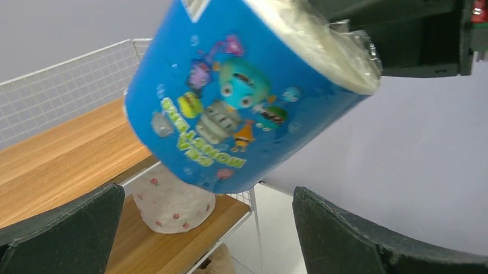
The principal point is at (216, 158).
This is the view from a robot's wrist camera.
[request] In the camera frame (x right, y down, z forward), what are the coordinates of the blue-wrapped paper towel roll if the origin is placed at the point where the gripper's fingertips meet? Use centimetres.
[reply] [1.9, -5.0, -3.2]
